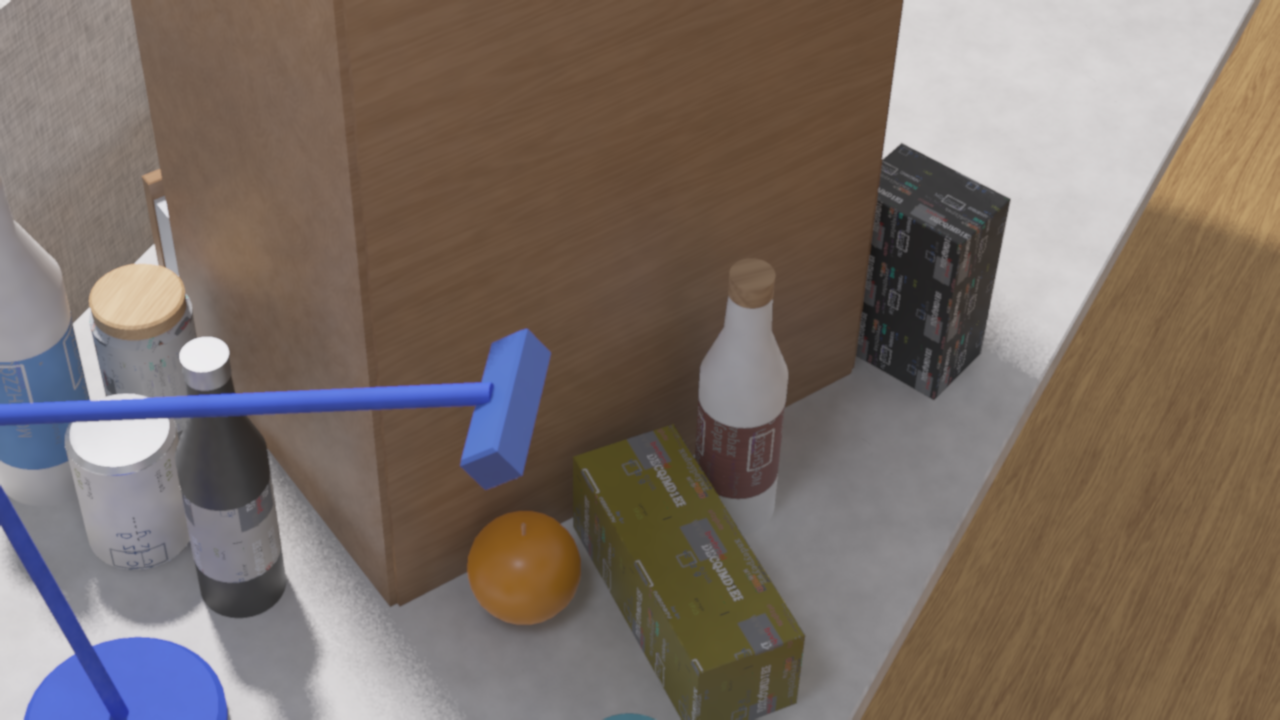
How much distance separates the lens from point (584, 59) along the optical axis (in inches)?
50.96

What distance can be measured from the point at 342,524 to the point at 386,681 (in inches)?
4.84

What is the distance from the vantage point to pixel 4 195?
1.420 meters

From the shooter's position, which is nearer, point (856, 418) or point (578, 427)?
point (578, 427)

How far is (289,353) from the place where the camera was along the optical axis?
4.864 ft

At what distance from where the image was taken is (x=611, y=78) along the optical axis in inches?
51.93

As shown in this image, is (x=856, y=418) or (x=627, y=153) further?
(x=856, y=418)

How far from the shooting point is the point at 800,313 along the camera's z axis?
1.601 metres

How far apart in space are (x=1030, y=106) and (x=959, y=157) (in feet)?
0.323

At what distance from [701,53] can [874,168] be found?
0.765ft

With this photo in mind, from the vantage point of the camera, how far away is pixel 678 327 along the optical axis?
152.1cm

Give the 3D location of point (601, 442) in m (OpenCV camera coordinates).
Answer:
(-0.027, 0.058, 1.552)

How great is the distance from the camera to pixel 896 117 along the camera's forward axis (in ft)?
6.269

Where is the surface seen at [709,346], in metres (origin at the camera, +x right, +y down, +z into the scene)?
(0.049, -0.010, 1.558)

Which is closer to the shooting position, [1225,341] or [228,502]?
[228,502]

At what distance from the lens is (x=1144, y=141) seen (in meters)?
1.896

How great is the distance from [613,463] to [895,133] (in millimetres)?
517
